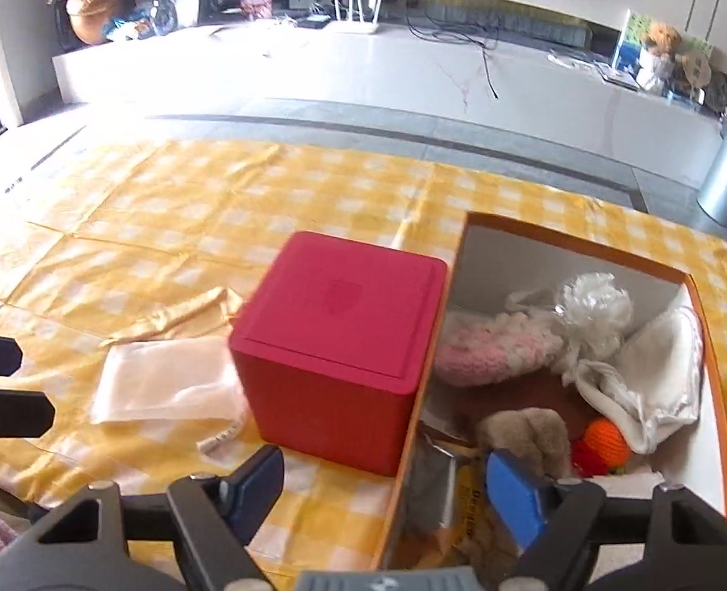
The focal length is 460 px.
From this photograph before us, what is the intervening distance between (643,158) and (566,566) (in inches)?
73.83

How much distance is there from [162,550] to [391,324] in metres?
0.230

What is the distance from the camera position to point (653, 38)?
1.310m

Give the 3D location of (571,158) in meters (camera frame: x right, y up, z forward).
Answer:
(0.742, 0.511, 1.526)

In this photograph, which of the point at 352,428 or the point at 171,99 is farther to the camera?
the point at 171,99

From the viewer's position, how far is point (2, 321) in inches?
16.90

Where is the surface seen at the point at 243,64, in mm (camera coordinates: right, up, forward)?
(-494, 955, 1713)

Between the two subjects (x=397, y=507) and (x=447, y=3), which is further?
(x=447, y=3)

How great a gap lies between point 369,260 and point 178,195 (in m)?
0.378

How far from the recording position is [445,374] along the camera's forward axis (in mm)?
338

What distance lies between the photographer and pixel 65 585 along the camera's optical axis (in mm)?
45

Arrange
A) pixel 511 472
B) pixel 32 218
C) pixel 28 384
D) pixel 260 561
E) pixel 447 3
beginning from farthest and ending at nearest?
pixel 447 3
pixel 32 218
pixel 28 384
pixel 260 561
pixel 511 472

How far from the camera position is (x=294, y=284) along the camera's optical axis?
0.990ft

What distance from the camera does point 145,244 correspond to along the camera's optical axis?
51.1 centimetres

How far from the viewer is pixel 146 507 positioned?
0.252ft

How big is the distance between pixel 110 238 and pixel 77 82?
2079 millimetres

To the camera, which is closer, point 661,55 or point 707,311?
point 707,311

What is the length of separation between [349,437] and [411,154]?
1303mm

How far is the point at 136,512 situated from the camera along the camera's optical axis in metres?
0.075

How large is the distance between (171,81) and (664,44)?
6.610 feet

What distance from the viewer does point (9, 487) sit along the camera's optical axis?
29.8cm

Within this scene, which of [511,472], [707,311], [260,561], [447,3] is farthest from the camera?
[447,3]

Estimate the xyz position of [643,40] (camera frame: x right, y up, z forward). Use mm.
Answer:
(1040, 1015, 1363)
